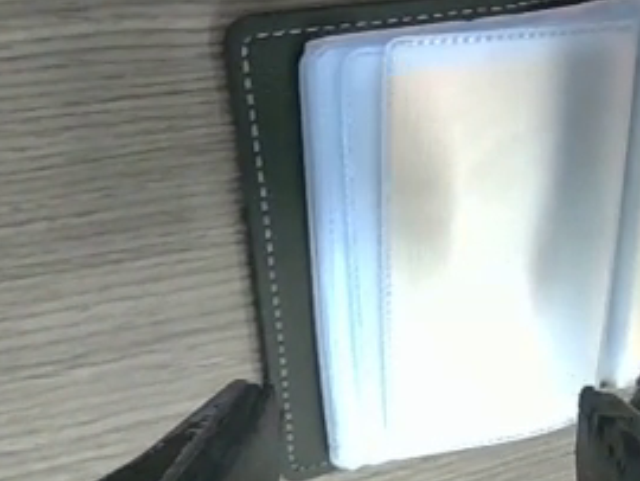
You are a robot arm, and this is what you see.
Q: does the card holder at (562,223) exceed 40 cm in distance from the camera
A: no
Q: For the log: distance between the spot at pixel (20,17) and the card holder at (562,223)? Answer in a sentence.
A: The card holder at (562,223) lies at a distance from the spot at pixel (20,17) of about 11.4 cm.
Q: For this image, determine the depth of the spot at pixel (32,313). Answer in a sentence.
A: Measured from the camera, the spot at pixel (32,313) is 17.7 cm away.
